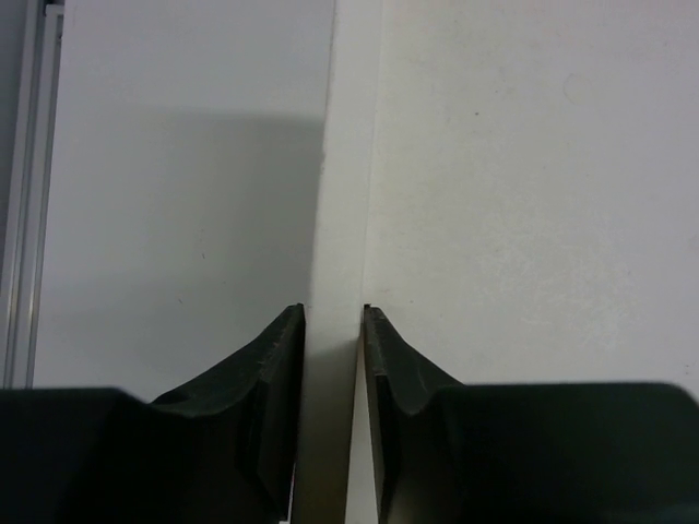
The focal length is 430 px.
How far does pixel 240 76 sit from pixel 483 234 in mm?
340

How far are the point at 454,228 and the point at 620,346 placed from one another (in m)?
0.078

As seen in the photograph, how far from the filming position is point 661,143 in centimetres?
17.0

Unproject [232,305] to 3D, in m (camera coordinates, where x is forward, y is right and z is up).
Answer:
(0.385, -0.109, -0.039)

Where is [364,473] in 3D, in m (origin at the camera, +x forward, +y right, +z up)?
(0.140, 0.004, -0.070)

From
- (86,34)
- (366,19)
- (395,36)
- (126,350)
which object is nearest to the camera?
(366,19)

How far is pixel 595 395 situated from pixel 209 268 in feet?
1.262

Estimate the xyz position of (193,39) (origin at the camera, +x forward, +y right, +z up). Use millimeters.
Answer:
(411, -155, 215)

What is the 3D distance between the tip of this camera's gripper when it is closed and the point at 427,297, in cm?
3.5

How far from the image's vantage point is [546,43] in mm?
167

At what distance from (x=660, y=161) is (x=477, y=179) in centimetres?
7.7

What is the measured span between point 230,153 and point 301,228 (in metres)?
0.098

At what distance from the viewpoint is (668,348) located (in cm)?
16.4

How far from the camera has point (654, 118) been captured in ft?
0.558

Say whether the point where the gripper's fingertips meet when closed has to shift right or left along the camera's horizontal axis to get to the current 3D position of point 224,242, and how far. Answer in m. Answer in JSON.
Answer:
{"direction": "left", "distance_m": 0.111}

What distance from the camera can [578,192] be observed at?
0.164 metres

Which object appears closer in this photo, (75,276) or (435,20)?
(435,20)

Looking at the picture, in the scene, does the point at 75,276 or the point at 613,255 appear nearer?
the point at 613,255

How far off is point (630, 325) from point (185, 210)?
35.4cm

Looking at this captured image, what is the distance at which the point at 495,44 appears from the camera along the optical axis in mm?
165

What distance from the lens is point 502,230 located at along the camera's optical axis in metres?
0.160

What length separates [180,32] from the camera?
411 millimetres

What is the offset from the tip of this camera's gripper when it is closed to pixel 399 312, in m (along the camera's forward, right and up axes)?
(0.007, 0.023, 0.000)

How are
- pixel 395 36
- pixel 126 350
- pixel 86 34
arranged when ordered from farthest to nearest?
pixel 86 34, pixel 126 350, pixel 395 36

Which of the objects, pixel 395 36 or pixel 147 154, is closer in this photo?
pixel 395 36

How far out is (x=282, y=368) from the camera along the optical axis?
0.101 m

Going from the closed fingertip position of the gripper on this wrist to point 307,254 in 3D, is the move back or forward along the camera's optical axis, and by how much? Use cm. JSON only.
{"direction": "forward", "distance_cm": 24.6}
